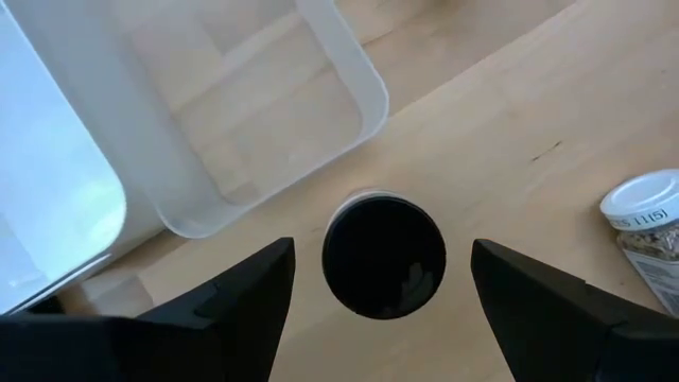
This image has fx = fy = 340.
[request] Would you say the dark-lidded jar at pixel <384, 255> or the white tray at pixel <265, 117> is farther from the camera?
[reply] the white tray
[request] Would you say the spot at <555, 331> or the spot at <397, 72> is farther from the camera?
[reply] the spot at <397, 72>
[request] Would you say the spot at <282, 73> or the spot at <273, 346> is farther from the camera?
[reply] the spot at <282, 73>
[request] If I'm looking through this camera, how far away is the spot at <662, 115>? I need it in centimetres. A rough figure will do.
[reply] approx. 23 cm
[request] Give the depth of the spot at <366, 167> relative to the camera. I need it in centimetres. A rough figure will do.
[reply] approx. 23 cm
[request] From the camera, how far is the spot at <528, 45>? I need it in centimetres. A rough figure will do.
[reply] approx. 23 cm
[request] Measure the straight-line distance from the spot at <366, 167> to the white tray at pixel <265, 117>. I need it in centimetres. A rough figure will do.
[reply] approx. 8 cm
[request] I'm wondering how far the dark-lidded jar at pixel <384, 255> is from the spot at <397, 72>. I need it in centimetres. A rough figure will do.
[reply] approx. 15 cm
